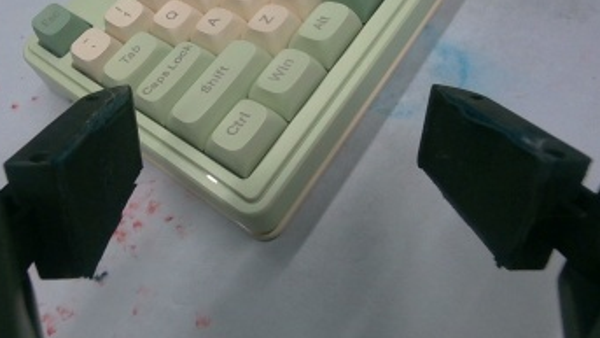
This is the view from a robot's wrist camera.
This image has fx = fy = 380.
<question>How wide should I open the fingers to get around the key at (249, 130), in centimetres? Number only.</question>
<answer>1.7</answer>
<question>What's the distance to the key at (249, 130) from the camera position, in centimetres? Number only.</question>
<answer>11.6</answer>
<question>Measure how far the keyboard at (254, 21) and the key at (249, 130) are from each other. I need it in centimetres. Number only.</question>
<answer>4.5</answer>
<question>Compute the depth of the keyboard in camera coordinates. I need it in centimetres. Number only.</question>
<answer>13.8</answer>
